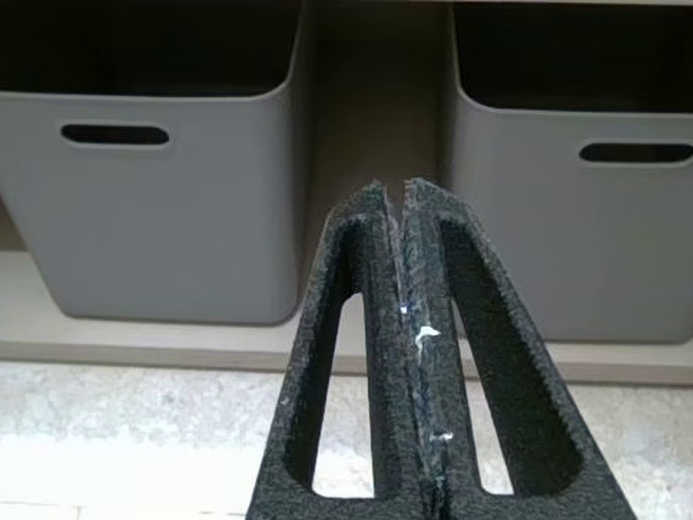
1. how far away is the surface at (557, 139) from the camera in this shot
Around 27.3 inches.
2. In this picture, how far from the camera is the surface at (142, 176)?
Around 29.3 inches.
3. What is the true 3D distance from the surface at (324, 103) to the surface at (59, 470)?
Around 18.9 inches.
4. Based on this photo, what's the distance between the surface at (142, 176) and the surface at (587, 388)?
Around 19.4 inches.
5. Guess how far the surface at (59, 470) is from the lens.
Around 34.0 inches.
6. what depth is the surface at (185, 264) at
Around 33.2 inches.
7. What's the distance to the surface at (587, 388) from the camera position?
Around 37.1 inches.
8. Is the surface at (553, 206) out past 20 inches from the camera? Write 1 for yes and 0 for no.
1
